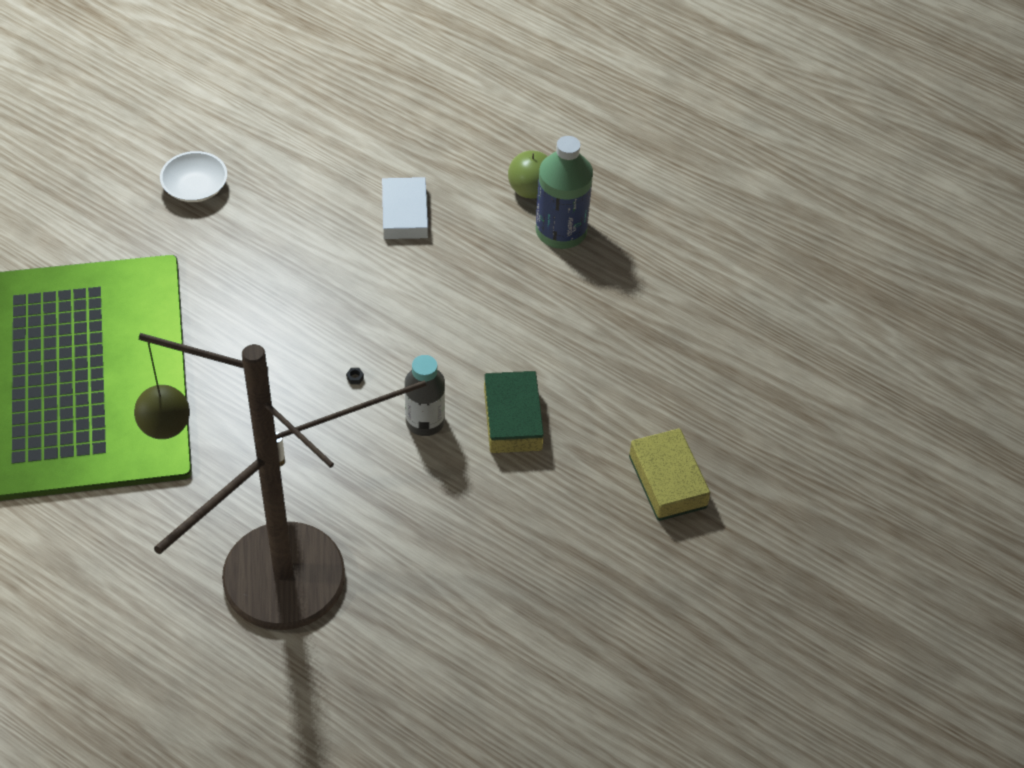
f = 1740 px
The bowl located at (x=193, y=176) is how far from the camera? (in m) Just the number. 2.38
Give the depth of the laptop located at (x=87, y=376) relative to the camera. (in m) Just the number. 2.16
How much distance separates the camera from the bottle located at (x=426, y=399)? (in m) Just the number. 2.08
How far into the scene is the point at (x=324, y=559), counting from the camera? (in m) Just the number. 2.01
